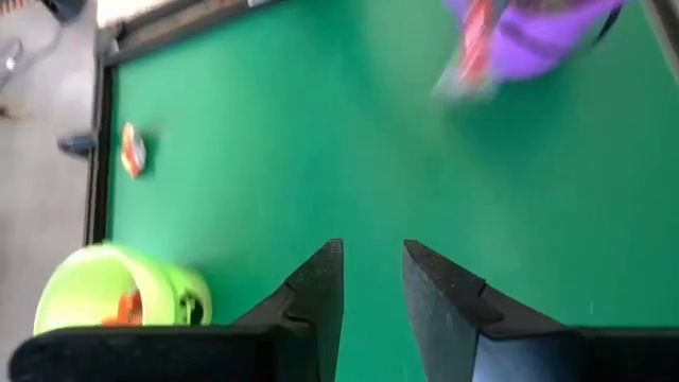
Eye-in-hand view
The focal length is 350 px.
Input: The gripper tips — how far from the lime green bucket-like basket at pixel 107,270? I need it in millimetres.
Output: Approximately 400 mm.
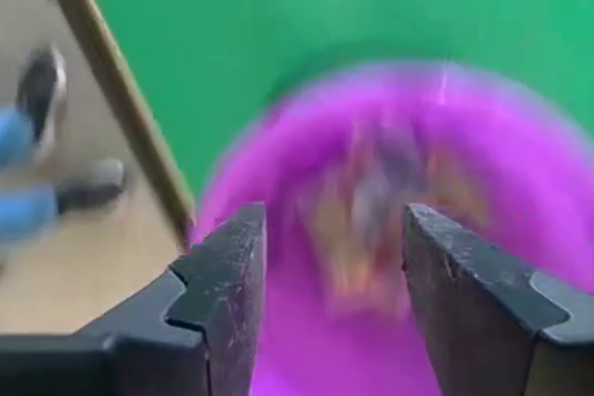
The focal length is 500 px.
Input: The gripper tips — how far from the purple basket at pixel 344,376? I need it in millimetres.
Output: Approximately 159 mm.
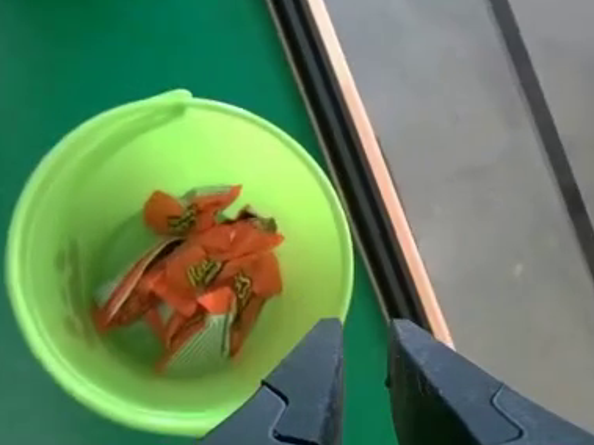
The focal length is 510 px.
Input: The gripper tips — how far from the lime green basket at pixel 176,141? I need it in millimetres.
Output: Approximately 193 mm.
